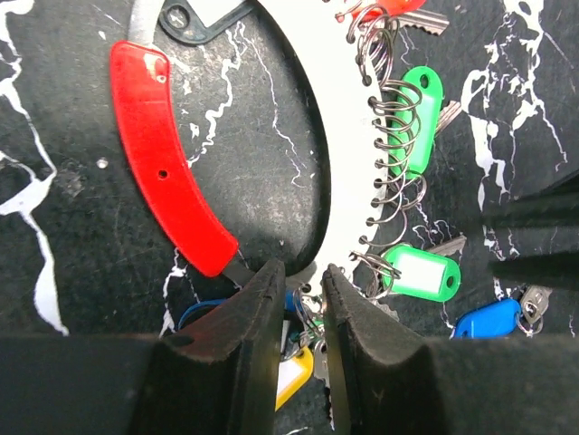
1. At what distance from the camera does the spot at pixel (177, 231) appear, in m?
It's about 0.135 m away.
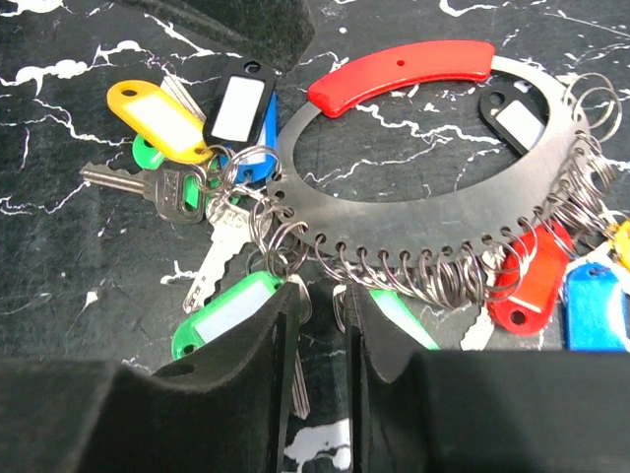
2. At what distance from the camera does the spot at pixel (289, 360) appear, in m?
It's about 0.142 m away.
